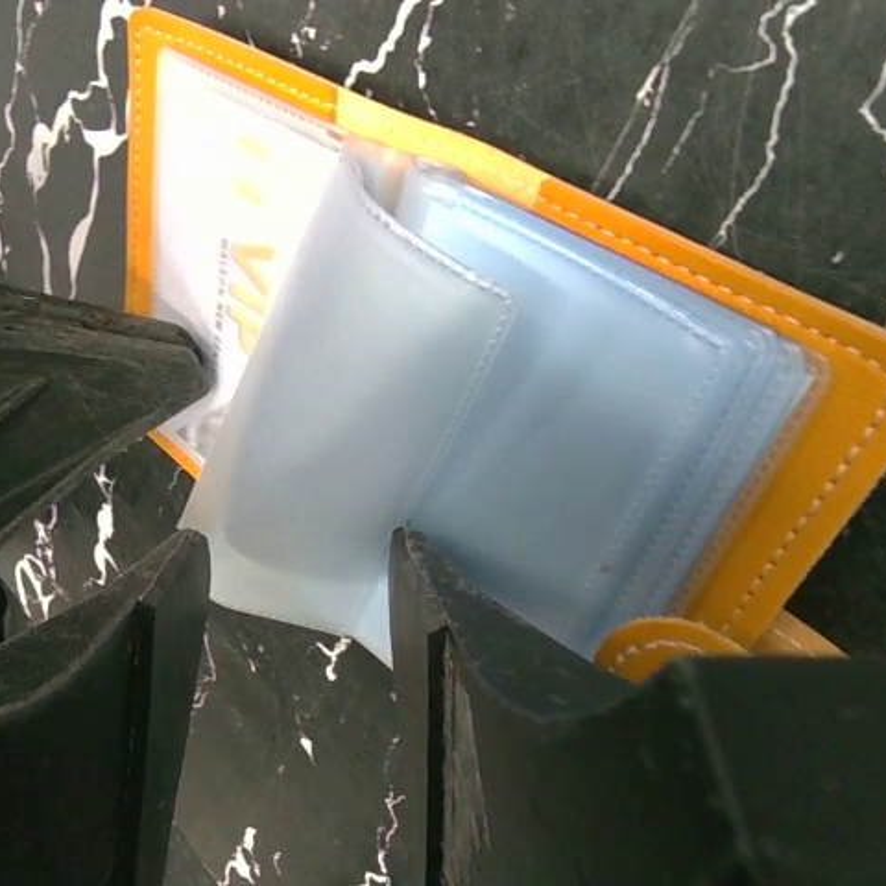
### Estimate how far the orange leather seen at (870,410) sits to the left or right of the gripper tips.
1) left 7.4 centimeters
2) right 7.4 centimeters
2)

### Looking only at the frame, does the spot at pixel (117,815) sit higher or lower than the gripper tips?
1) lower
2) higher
1)

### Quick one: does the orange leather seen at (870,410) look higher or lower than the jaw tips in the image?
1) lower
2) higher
2)

